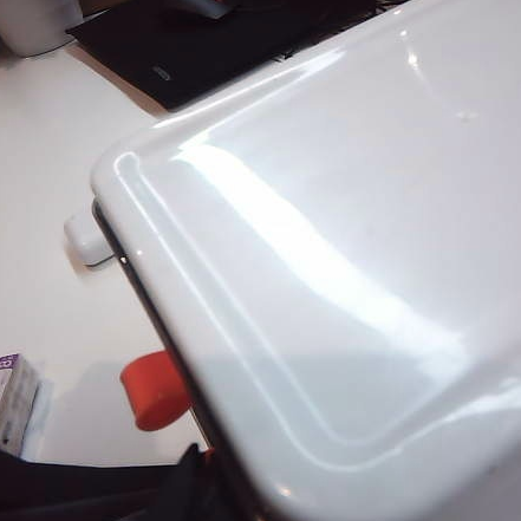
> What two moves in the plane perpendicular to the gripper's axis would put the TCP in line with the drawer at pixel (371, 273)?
right 29 mm, up 27 mm
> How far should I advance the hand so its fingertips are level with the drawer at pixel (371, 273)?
22 mm
